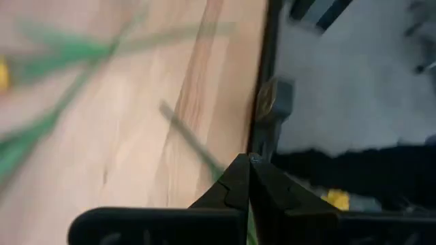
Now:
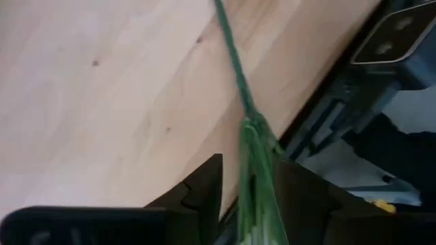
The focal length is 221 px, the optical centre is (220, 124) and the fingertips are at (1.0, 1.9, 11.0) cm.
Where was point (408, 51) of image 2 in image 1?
[272, 101]
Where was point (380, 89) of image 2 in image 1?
[274, 126]
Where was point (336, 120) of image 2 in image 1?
[266, 149]
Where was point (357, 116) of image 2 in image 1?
[272, 143]
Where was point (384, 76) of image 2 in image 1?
[273, 119]
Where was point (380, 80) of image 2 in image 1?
[272, 122]
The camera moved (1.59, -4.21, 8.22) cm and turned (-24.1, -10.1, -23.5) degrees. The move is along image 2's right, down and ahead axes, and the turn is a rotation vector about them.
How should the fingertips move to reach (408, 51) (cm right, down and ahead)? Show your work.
Match in image 1: (272, 101)
Lens distortion: small
With the camera's turn undone = (272, 101) rotated by (24.1, 10.1, 23.5) degrees = (352, 32)
Shift in x = 352 − 408 = -56 px
Pixels from centre = 352 − 220 = 132 px
Depth = (focal length × move right − pixels from centre × move ahead) / shift = (221 × 1.59 − 132 × 8.22) / (-56) = (351.39 − 1085.04) / (-56) = -733.65 / (-56) = 13.1 cm
Right of the camera ≈ 11.3 cm
Down from the camera ≈ -4.4 cm
Offset = (right, down, depth) − fingertips = (11.3, -4.4, 13.1) − (1.0, 1.9, 11.0) = (10.3, -6.3, 2.1) cm
Would the fingertips close on that exact spot? no
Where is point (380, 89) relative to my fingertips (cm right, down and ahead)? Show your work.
Match in image 1: (274, 126)
Lens distortion: small
With the camera's turn undone = (274, 126) rotated by (24.1, 10.1, 23.5) degrees = (337, 62)
Shift in x = 337 − 380 = -43 px
Pixels from centre = 337 − 220 = 117 px
Depth = (focal length × move right − pixels from centre × move ahead) / shift = (221 × 1.59 − 117 × 8.22) / (-43) = (351.39 − 961.74) / (-43) = -610.35 / (-43) = 14.2 cm
Right of the camera = (x − centre x) × depth / focal length = (380 − 220) × 14.2 / 221 = 10.3 cm
Down from the camera = (y − centre y) × depth / focal length = (89 − 124) × 14.2 / 221 = -2.2 cm
Offset = (right, down, depth) − fingertips = (10.3, -2.2, 14.2) − (1.0, 1.9, 11.0) = (9.3, -4.1, 3.2) cm
Would the fingertips close on that exact spot? no
